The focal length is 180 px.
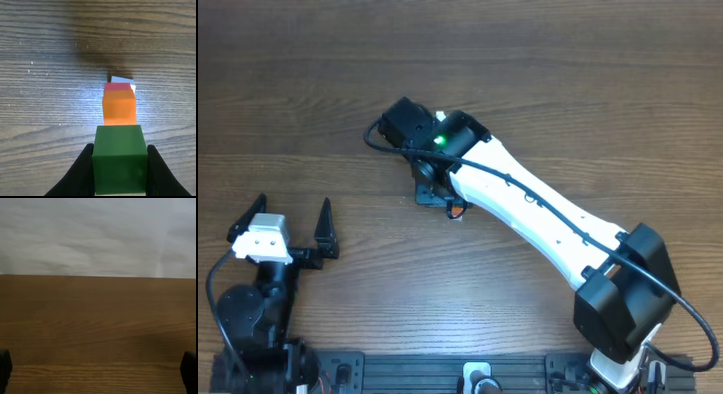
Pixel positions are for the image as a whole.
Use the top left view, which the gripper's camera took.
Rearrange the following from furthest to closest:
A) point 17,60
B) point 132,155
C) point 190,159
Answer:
point 190,159 → point 17,60 → point 132,155

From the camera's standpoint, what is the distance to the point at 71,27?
0.642 ft

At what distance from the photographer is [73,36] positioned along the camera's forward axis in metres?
0.199

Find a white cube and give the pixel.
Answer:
(124,80)

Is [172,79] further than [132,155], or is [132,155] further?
[172,79]

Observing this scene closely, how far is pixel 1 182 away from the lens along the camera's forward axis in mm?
273

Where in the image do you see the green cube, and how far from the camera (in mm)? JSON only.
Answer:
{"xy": [117, 158], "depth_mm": 83}

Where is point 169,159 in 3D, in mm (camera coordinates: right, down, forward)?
(100, 86, 237)

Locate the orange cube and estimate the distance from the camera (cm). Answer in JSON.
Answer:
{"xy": [120, 106], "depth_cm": 14.3}

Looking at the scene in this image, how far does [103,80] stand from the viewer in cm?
21.1

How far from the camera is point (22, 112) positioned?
0.769 ft

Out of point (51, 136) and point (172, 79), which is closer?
point (172, 79)

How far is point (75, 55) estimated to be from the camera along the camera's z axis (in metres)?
0.205

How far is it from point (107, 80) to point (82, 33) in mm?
58

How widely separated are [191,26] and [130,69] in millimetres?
80

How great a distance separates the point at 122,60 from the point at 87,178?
14.9 centimetres

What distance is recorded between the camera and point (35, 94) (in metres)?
0.225

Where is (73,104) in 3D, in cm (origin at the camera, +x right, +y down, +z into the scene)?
(-3.0, 0.8, 22.4)

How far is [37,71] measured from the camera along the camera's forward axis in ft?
0.707
